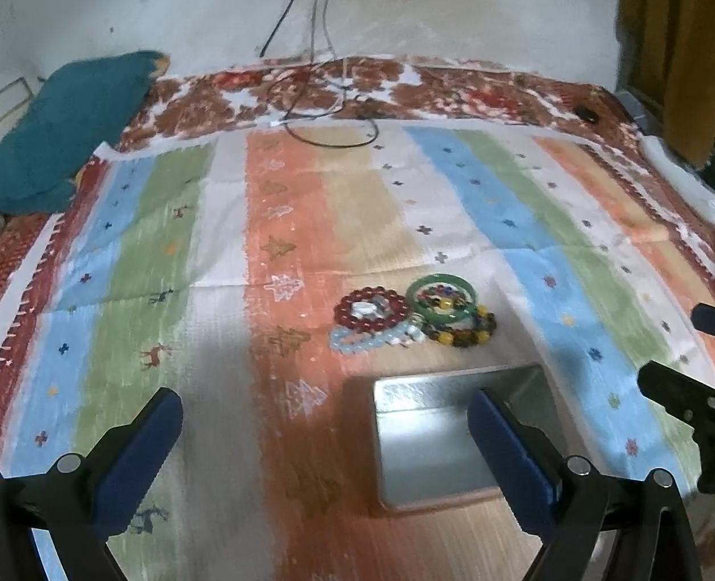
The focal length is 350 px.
[request] Estimate how far point (x=76, y=261) lies from point (x=535, y=407) in the physical scene.
[reply] 57.6 centimeters
[request] How far off is the floral sheet at (x=377, y=83) from whoever took this picture?
[reply] 80.3 centimeters
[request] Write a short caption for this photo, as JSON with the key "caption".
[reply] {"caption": "Robot grippers over a striped cloth with jewellery and an open container"}
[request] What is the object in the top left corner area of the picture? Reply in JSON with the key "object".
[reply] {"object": "pillow"}
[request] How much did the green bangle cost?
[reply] I can't tell its price from the photo.
[request] How far is point (x=305, y=451) located from the teal pillow at (x=68, y=134)?
[reply] 75.9 centimeters
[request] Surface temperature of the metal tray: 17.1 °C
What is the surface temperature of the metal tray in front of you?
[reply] 17.1 °C
[request] Give me the direct distance from the floral sheet at (x=377, y=83) to point (x=154, y=114).
[reply] 57.0 centimeters
